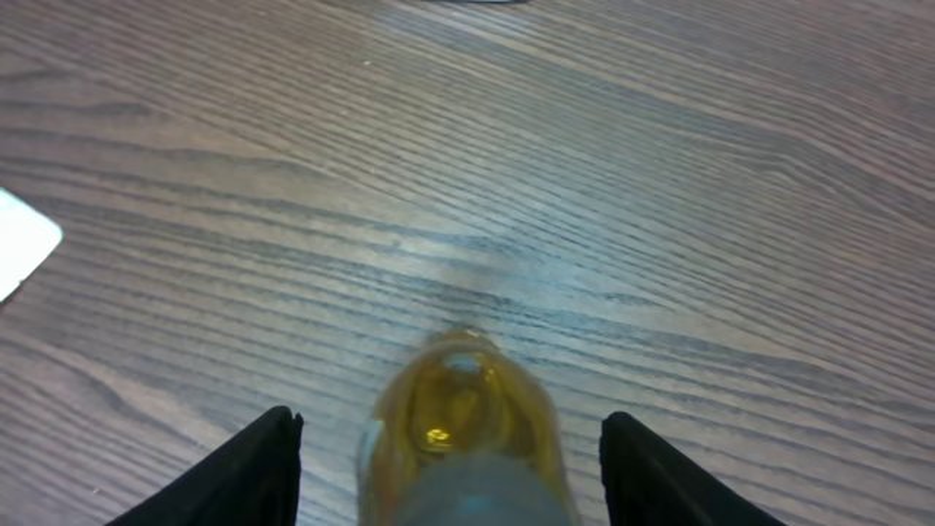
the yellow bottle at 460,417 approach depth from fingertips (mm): 69
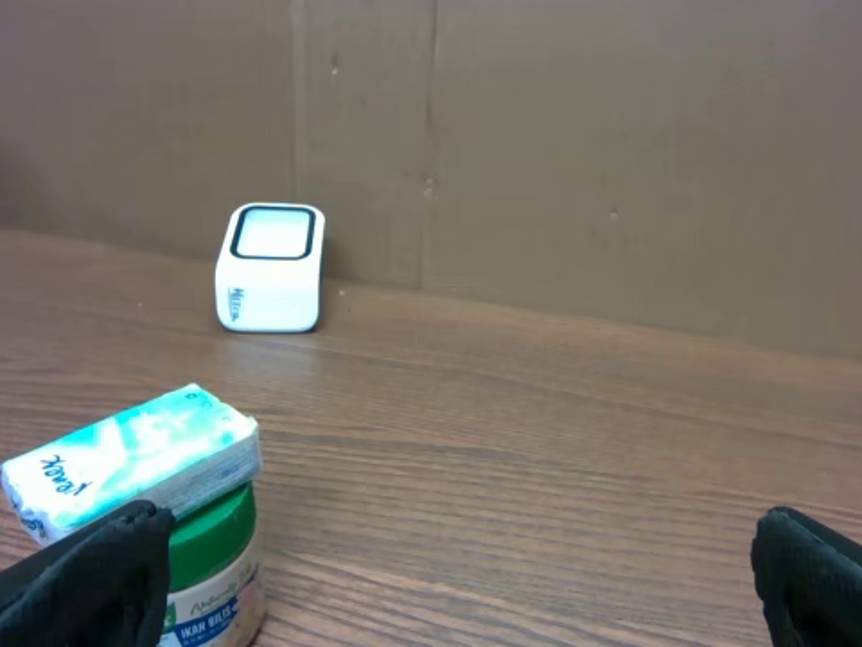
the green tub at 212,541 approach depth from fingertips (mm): 94
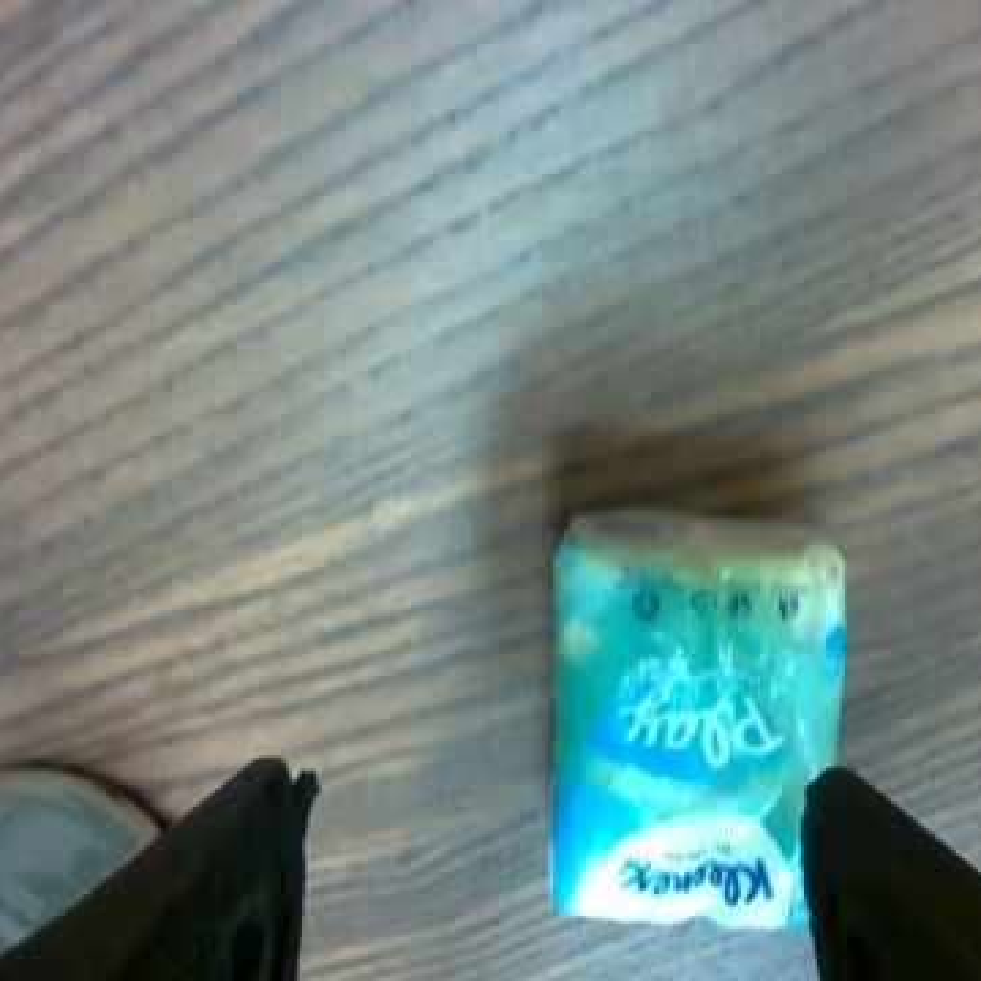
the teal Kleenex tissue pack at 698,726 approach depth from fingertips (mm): 43
